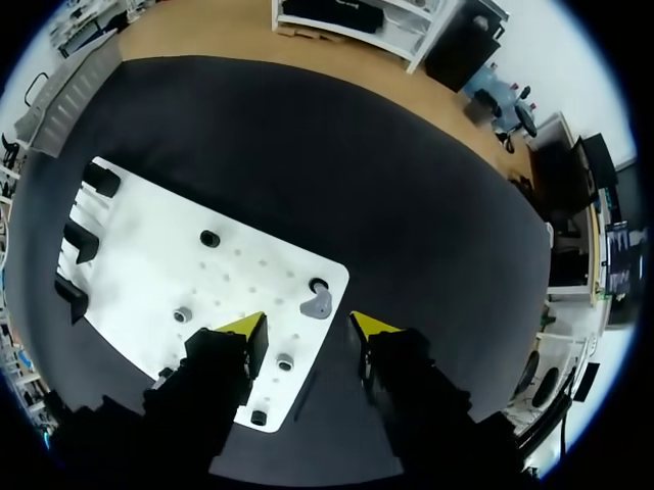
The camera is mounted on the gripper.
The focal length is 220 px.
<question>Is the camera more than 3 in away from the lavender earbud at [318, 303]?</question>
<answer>yes</answer>
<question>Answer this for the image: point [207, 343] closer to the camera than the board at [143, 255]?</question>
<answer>yes</answer>
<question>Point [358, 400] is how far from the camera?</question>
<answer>14.4 cm</answer>
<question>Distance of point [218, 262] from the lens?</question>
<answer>14.2 cm</answer>
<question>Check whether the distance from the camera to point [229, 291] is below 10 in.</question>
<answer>yes</answer>
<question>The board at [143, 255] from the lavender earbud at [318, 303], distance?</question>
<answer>14.2 cm</answer>
